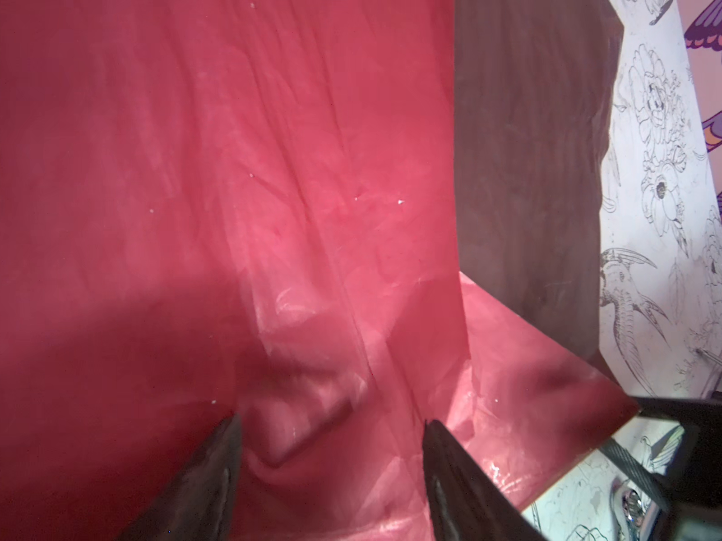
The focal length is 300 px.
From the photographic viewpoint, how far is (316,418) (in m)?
0.11

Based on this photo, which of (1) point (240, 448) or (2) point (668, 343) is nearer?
(1) point (240, 448)

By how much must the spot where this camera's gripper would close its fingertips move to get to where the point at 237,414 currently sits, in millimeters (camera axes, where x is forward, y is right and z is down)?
(-3, -28, -8)

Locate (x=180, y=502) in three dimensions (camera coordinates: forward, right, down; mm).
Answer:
(65, -40, 49)

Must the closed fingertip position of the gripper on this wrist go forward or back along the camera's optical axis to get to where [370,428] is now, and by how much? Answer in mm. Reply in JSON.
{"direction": "forward", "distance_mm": 24}

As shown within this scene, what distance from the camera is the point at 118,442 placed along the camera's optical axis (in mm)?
80

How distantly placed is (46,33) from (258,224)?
7.3cm

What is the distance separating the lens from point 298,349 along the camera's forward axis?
0.10 m

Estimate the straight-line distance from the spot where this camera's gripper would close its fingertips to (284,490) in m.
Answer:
0.03

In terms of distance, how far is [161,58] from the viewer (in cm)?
8.7

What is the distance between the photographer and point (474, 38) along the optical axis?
17.3 centimetres

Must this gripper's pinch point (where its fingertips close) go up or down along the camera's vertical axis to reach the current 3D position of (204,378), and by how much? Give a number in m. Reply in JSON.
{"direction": "up", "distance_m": 0.017}

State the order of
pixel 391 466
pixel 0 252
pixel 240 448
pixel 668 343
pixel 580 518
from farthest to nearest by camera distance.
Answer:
pixel 668 343
pixel 580 518
pixel 391 466
pixel 240 448
pixel 0 252

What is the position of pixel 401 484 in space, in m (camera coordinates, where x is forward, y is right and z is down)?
(0.124, 0.015, 0.079)

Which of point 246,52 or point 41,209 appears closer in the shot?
point 41,209

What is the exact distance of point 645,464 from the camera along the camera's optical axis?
0.866 ft

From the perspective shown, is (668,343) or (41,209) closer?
(41,209)

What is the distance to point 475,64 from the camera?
0.17 m

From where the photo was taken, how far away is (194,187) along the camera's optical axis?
3.57 inches

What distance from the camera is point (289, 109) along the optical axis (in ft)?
0.35

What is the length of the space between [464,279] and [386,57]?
101 millimetres

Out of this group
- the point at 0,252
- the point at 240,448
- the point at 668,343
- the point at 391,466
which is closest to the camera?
the point at 0,252

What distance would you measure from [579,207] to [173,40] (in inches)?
10.05

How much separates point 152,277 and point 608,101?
1.131 ft

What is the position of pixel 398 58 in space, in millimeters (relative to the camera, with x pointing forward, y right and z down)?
(133, 16, -87)

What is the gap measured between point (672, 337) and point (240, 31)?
1.341 ft

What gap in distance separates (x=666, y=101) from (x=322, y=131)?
0.41 m
